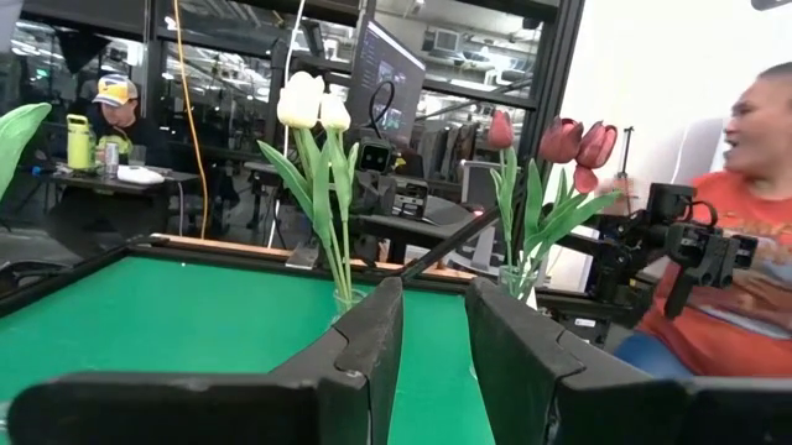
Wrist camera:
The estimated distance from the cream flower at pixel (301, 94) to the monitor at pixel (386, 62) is 109.2 centimetres.
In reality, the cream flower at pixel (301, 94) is 3.2 centimetres wide.
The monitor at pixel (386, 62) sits 131.7 centimetres from the camera.
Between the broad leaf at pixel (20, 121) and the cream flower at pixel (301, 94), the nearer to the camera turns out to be the broad leaf.
